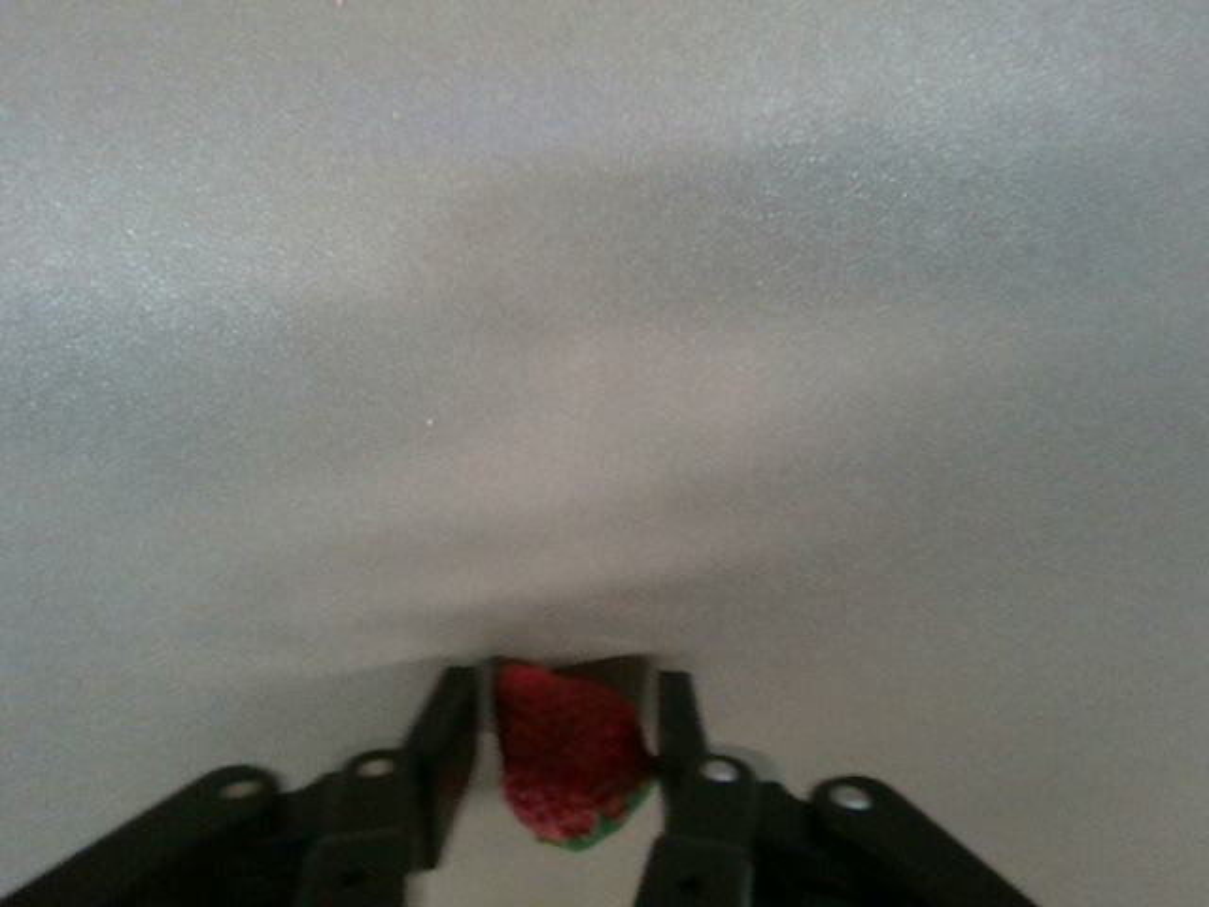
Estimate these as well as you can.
The red strawberry near column 577, row 760 sits 138 millimetres from the camera.
To grasp the red strawberry near column 577, row 760, the gripper must open about 28 millimetres.
